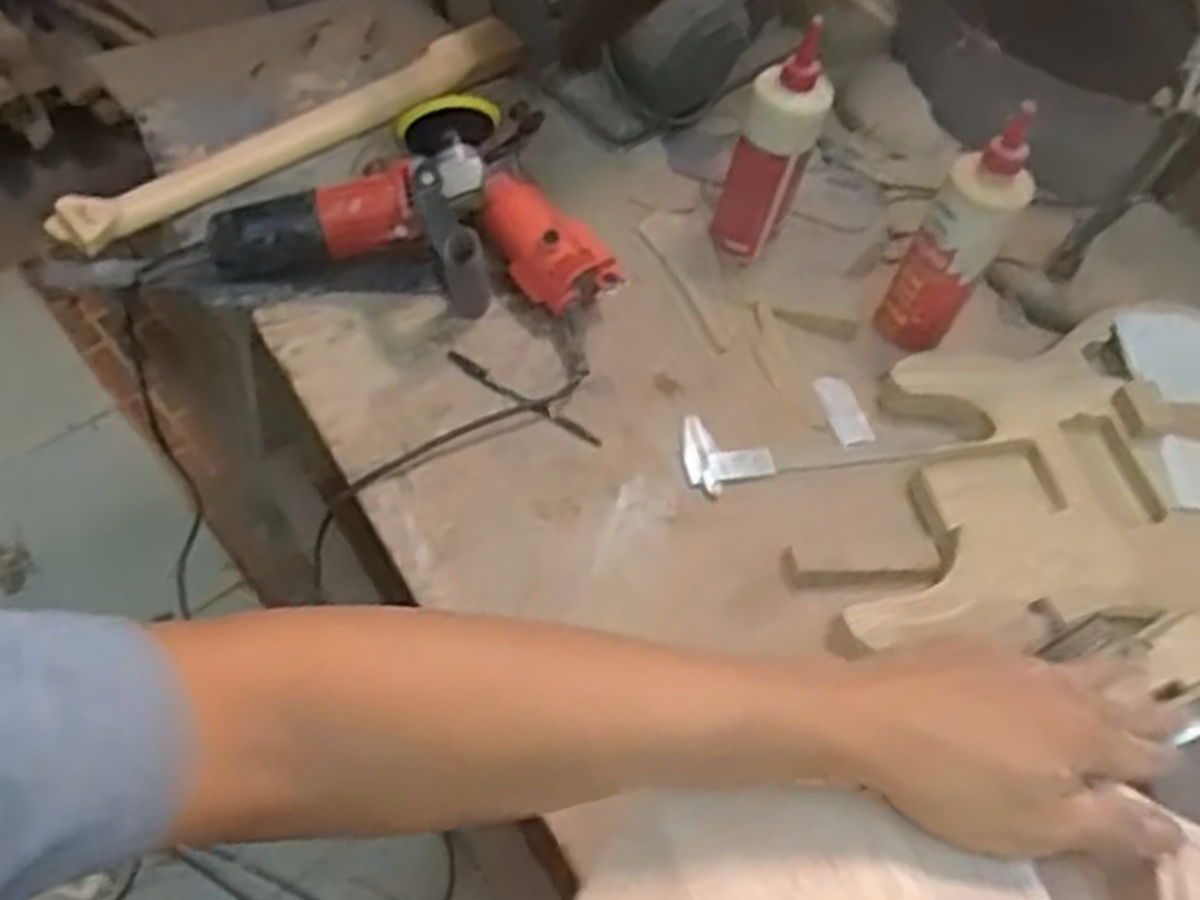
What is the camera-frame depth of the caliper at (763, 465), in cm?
93.7
